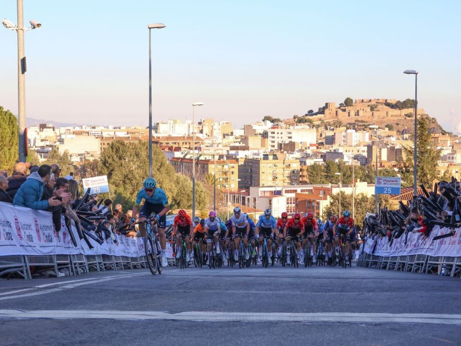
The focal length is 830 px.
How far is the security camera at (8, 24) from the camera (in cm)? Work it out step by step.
Opposite edges: (2, 19), (15, 28)
Actual size ~ 37.9 cm
Apparent size = sqrt((15 - 2)**2 + (28 - 19)**2) = 16 px
Distance = focal length * actual size / apparent size = 830 * 37.9 / 16 = 1966.1 cm
